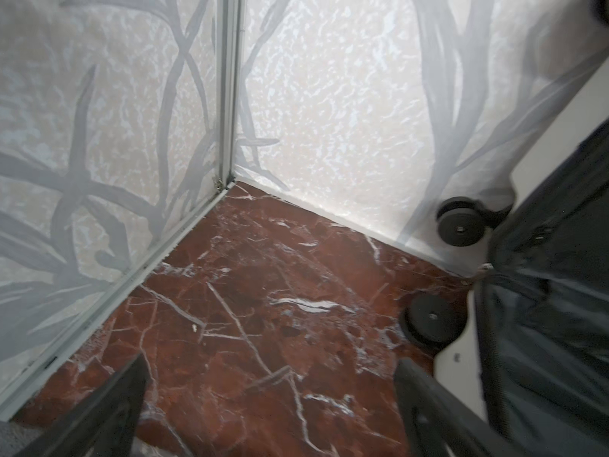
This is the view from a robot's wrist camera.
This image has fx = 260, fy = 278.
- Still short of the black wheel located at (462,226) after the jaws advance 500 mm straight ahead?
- no
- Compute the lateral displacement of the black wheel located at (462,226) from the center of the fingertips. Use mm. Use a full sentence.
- The lateral move that lines the hand up with the black wheel located at (462,226) is 281 mm to the right.
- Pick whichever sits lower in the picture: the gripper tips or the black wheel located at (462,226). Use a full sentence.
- The gripper tips are lower in the picture.
